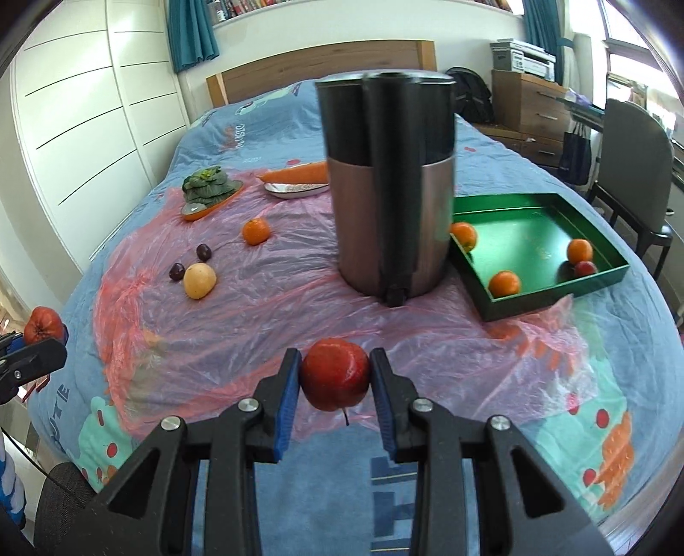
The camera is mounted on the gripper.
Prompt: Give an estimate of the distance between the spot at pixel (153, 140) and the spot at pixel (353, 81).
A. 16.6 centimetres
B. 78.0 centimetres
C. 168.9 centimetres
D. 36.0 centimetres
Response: C

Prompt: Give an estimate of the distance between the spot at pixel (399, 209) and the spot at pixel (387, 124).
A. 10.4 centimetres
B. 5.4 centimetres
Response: B

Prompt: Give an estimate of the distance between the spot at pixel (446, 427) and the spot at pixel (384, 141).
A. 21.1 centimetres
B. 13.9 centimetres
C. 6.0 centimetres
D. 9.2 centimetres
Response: B

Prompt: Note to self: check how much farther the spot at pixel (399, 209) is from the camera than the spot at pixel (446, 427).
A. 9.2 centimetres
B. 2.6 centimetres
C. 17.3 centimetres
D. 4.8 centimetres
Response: A

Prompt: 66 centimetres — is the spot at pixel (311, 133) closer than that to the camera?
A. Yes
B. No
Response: B

